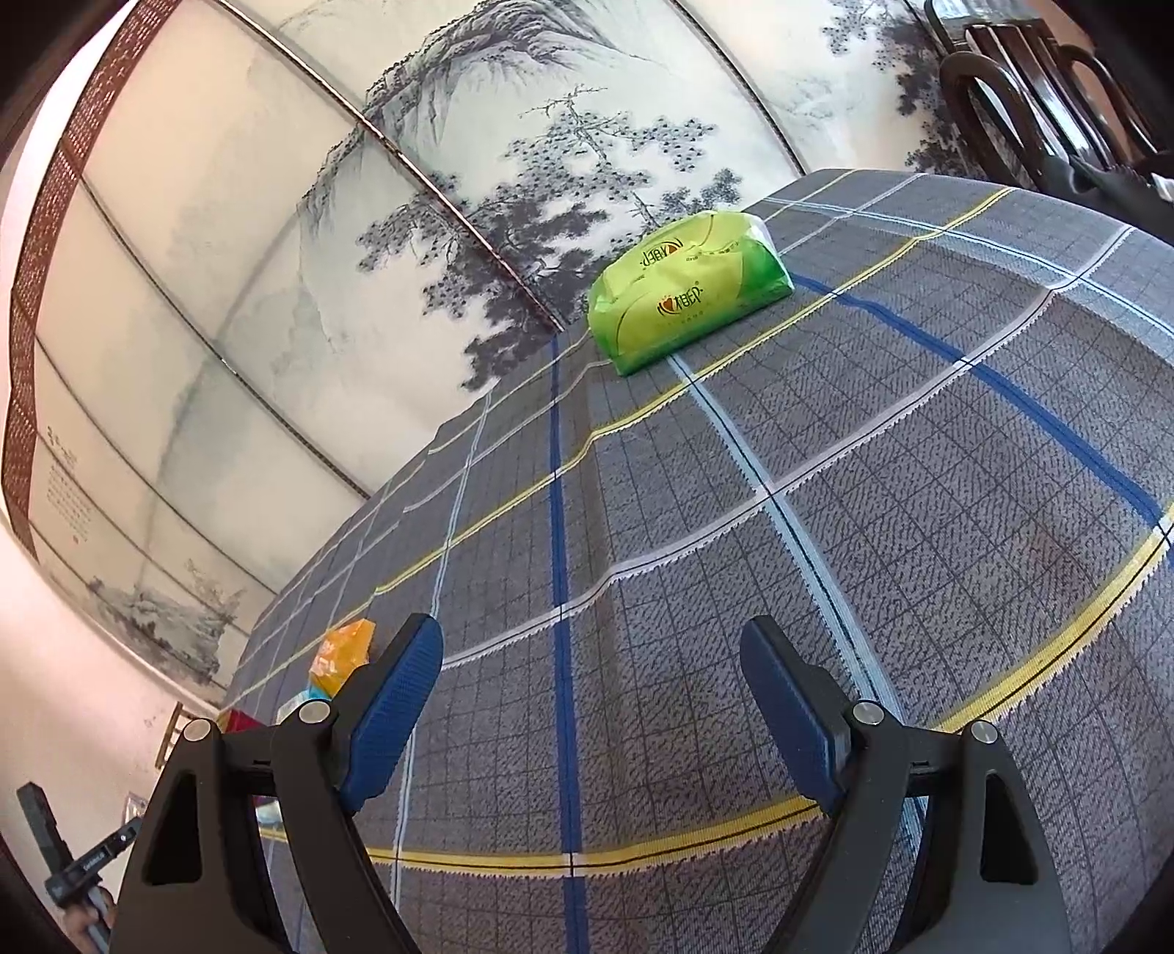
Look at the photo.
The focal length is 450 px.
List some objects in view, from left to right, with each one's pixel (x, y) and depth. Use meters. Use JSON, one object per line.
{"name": "orange snack packet", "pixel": [344, 649], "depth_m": 0.267}
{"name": "green tissue pack", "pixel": [698, 274], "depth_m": 0.250}

